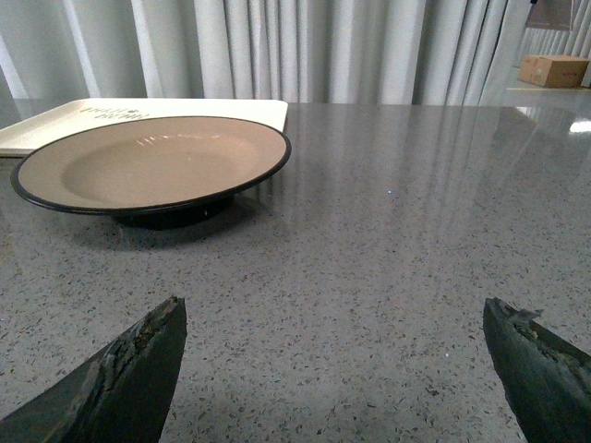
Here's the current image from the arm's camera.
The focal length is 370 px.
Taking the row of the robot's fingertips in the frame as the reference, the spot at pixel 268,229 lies above it.
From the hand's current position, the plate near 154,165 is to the left.
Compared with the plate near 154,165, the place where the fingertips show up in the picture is lower.
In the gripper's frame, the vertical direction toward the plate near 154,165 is down.
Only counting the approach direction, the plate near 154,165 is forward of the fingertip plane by 28.2cm.
